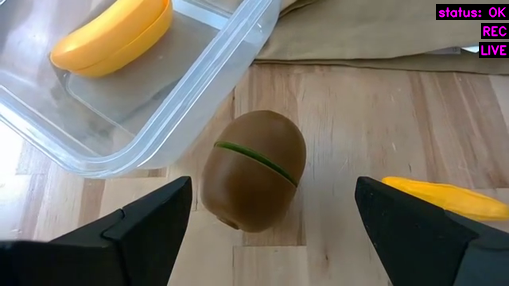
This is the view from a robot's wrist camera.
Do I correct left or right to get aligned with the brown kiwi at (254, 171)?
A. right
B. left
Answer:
B
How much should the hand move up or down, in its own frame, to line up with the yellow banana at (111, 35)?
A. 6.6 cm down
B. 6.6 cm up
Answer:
B
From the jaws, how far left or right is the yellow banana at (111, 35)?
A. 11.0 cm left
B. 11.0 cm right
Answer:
A
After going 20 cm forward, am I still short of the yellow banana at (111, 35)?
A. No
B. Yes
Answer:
A
